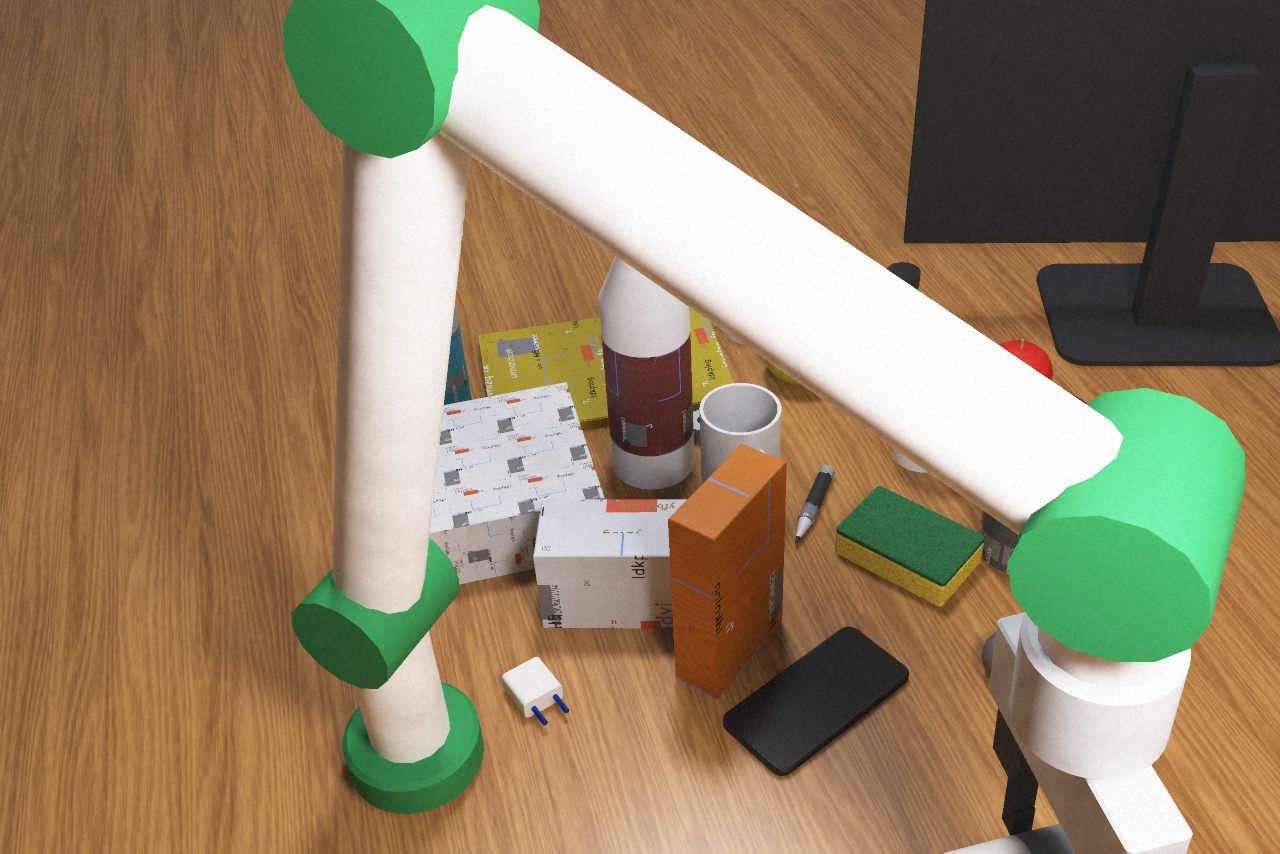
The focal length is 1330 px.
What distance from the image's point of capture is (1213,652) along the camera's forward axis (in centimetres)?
103.1

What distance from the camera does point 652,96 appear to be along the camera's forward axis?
5.884ft

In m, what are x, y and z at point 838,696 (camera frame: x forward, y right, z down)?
(1.006, 0.150, 0.204)

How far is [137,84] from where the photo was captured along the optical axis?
1.901 metres

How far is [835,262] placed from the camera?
0.529m

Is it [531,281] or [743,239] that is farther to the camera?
[531,281]

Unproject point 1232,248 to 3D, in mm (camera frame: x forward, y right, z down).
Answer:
(1450, 645, -194)

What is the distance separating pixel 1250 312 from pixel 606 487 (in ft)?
2.240

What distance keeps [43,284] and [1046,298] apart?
110.8 cm

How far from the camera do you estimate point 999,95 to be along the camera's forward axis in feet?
3.983

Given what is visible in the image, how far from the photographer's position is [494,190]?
1623 millimetres

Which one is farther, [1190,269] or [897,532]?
[1190,269]

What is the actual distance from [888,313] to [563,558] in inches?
21.59

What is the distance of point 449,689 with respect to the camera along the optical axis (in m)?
0.996

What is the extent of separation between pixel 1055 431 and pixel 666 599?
571mm

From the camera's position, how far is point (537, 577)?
3.425 ft

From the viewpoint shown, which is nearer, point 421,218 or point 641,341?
point 421,218
